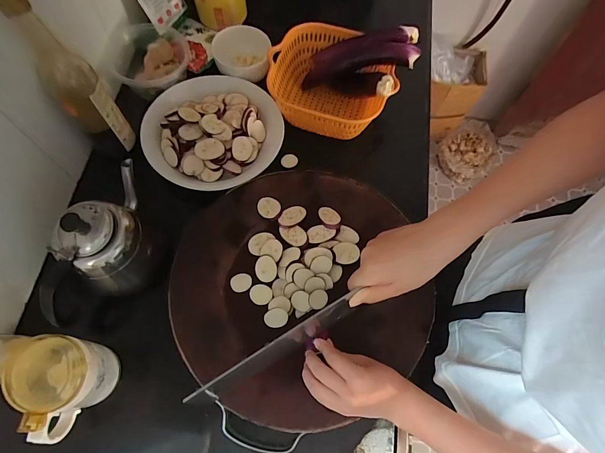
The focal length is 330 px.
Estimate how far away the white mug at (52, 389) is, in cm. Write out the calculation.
Endpoints: (0, 383), (118, 382)
Real size ≈ 14.3 cm
Apparent size = √((118 - 0)² + (383 - 382)²) = 118 px
Depth = focal length · real size / apparent size = 330 · 14.3 / 118 = 40.0 cm
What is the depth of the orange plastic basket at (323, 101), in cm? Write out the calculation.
Endpoints: (284, 36), (370, 123)
Real size ≈ 21.4 cm
Apparent size = √((370 - 284)² + (123 - 36)²) = 122 px
Depth = focal length · real size / apparent size = 330 · 21.4 / 122 = 57.9 cm
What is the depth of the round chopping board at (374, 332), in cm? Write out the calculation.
Endpoints: (168, 297), (435, 297)
Real size ≈ 37.1 cm
Apparent size = 435 - 168 = 267 px
Depth = focal length · real size / apparent size = 330 · 37.1 / 267 = 45.9 cm
